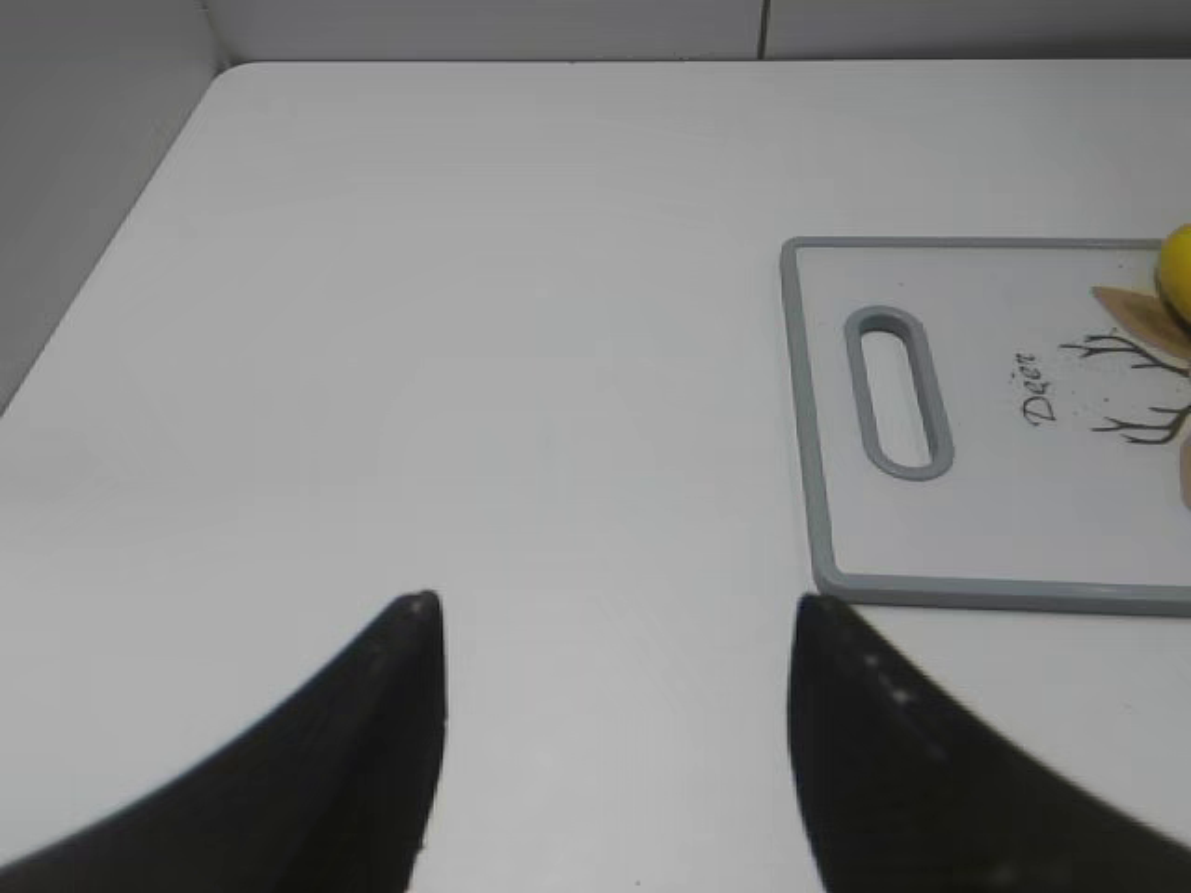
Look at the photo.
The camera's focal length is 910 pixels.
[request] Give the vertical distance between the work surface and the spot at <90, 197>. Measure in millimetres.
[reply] 28 millimeters
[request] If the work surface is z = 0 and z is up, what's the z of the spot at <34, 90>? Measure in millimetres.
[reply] 95 millimeters
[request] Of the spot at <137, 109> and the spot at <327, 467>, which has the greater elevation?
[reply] the spot at <137, 109>
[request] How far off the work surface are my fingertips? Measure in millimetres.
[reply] 226 millimeters
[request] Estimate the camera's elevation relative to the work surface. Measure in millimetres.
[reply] 339 millimeters
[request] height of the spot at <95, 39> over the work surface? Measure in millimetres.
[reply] 87 millimeters
